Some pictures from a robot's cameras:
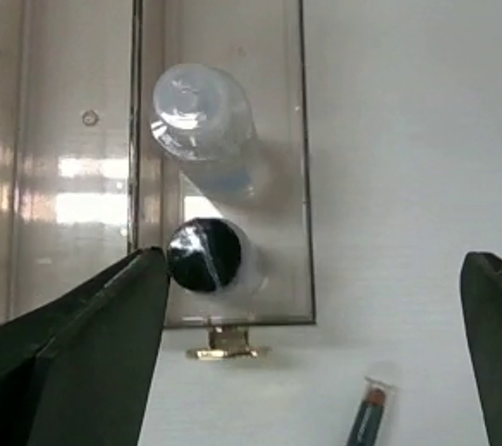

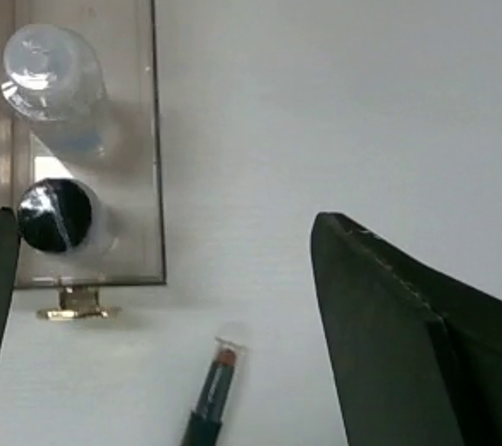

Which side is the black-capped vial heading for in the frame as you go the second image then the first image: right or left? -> right
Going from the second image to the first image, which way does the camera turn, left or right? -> left
